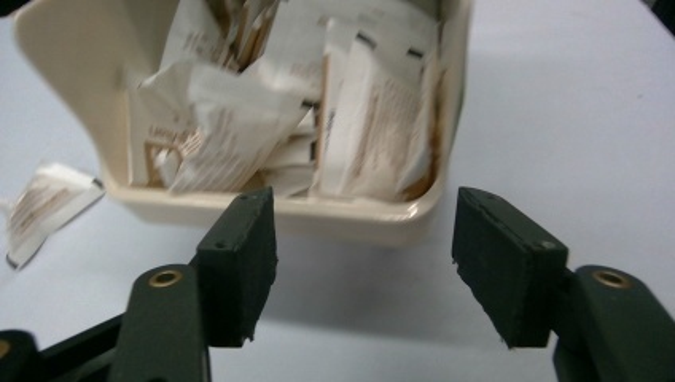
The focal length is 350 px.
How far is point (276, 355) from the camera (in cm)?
14.8
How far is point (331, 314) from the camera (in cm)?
15.5
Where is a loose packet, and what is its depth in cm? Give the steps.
Position in the image: (40, 207)
Endpoints: (24, 188), (59, 227)
Span in pixels = √((59 − 24)² + (227 − 188)²) = 52 px
Physical span ≈ 3.1 cm
Distance from the camera = focal length × physical span / span in pixels = 350 × 3.1 / 52 = 20.9 cm
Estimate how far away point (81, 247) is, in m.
0.204
